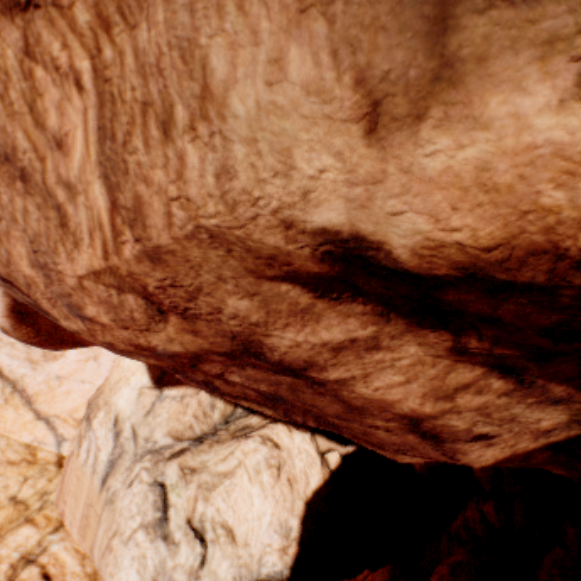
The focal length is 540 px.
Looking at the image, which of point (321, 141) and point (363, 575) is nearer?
point (321, 141)

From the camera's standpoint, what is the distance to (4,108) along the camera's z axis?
13.5 ft

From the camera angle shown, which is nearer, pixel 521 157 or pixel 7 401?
pixel 521 157

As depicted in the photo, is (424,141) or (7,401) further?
(7,401)

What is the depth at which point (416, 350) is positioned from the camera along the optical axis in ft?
13.4

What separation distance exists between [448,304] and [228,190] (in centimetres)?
148

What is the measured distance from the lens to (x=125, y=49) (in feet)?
11.1

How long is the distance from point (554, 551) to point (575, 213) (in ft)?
31.3

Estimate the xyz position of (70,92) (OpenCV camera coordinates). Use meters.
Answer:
(-1.48, -1.33, 3.78)

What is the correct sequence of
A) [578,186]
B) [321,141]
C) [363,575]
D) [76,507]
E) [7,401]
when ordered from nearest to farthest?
[578,186] < [321,141] < [363,575] < [76,507] < [7,401]

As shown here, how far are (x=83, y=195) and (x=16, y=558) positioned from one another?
15.5 meters

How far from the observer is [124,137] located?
349cm

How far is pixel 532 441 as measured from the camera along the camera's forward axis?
530 cm

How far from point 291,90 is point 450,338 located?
2105 mm

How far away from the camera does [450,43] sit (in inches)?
87.5

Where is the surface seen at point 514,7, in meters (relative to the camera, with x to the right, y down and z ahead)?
(0.87, -1.09, 2.11)

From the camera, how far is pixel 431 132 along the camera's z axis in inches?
92.2

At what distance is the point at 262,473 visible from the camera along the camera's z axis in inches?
559

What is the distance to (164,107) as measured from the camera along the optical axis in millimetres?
3208

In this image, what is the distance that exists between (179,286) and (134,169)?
87 cm

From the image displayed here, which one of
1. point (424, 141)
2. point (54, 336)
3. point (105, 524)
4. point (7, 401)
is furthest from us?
point (7, 401)

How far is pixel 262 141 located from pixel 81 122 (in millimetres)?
1615

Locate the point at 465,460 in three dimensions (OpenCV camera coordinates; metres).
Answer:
(1.87, 1.81, 5.60)
